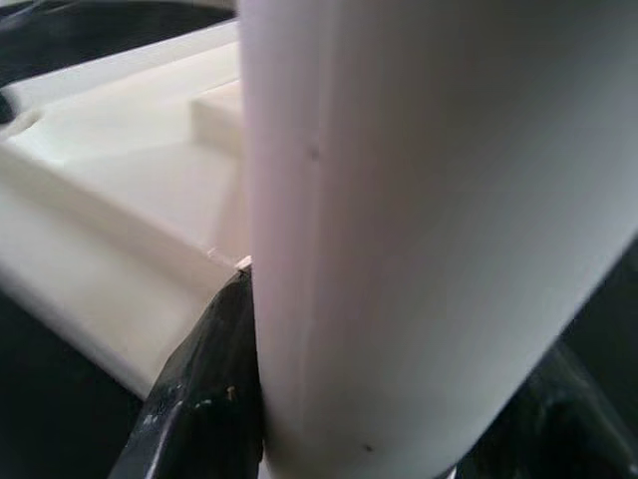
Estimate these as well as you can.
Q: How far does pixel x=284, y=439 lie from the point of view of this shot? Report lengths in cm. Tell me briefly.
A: Around 6.4 cm.
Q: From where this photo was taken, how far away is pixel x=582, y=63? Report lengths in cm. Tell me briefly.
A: Roughly 4.0 cm from the viewpoint.
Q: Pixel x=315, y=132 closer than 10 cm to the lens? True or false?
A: true
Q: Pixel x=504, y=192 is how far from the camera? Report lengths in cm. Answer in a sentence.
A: The depth is 4.7 cm.
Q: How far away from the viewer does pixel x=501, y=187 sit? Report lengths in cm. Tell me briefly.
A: Depth: 4.7 cm.
